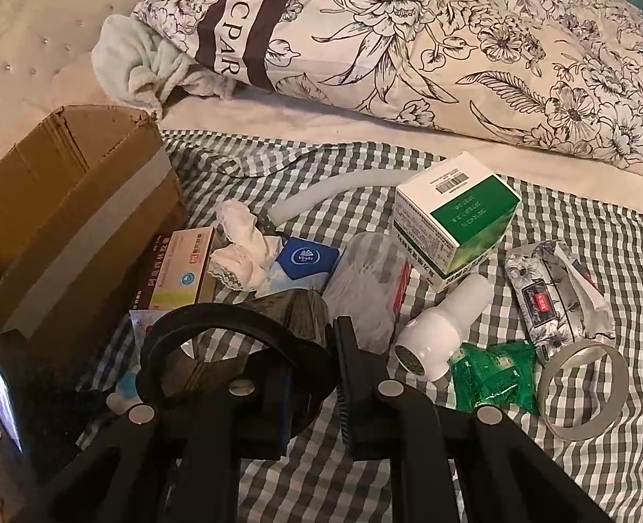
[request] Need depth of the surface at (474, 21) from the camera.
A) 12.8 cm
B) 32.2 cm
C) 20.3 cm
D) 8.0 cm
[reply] B
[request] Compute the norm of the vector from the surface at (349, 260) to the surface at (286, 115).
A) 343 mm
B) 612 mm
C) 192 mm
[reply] A
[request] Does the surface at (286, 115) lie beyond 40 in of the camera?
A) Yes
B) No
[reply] B
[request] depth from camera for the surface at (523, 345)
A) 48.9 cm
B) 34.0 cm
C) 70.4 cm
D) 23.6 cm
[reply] D
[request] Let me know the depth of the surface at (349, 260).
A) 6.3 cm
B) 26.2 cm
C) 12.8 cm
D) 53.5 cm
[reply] B
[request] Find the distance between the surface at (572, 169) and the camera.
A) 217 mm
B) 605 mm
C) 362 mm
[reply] C
